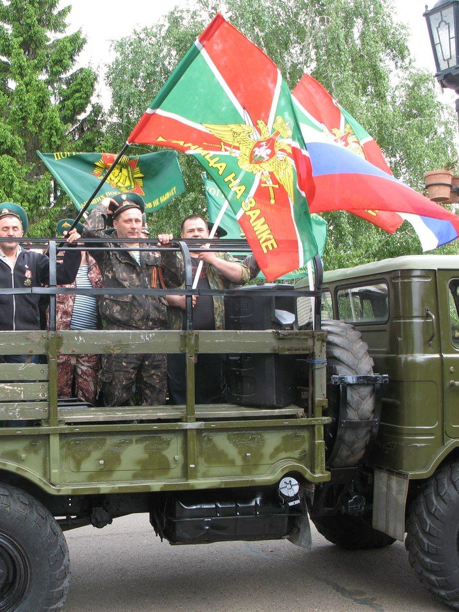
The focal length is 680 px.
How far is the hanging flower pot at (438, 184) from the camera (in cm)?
428.5
